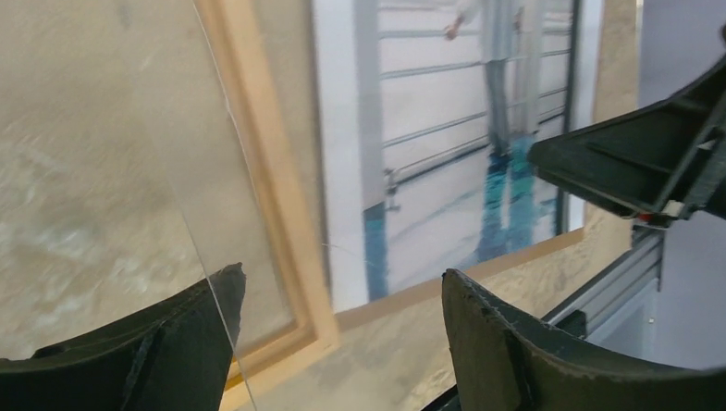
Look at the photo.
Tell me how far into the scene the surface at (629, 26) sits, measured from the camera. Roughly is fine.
Roughly 16 in from the viewpoint.

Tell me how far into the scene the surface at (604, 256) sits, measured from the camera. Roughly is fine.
Roughly 19 in from the viewpoint.

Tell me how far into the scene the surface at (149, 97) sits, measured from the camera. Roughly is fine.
Roughly 8 in from the viewpoint.

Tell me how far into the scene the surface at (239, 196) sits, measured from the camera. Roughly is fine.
Roughly 9 in from the viewpoint.

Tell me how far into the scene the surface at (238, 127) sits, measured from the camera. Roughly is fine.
Roughly 9 in from the viewpoint.

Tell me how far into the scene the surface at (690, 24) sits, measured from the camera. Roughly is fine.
Roughly 17 in from the viewpoint.

